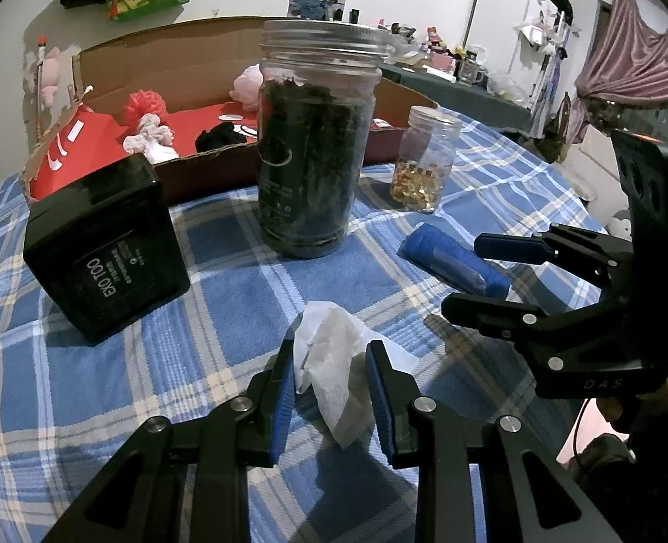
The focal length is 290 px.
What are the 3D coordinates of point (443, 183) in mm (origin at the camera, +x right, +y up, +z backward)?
(88, 72, -213)

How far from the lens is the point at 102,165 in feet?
0.649

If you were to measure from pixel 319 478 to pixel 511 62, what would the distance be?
6.984 ft

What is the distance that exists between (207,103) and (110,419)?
41.2 centimetres

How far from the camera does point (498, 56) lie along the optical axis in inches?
49.16

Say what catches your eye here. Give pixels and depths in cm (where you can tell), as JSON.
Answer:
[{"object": "cluttered sideboard", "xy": [464, 79], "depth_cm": 111.1}, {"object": "white tissue", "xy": [333, 351], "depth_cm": 11.6}, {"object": "pink curtain", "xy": [631, 68]}]

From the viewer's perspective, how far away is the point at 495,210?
0.813 ft

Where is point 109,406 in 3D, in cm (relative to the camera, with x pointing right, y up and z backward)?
(-10.0, -6.0, -8.8)

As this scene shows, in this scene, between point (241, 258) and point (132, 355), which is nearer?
point (132, 355)

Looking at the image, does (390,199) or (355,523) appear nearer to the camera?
(355,523)

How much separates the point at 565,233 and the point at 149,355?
26.3cm

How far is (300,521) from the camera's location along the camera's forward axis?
76 millimetres

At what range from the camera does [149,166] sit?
0.330ft

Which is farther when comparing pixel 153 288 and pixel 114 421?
pixel 153 288

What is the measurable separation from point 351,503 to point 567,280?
0.816ft

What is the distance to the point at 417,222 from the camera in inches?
8.26

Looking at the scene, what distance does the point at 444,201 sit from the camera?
0.237 m

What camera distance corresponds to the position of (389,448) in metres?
0.065
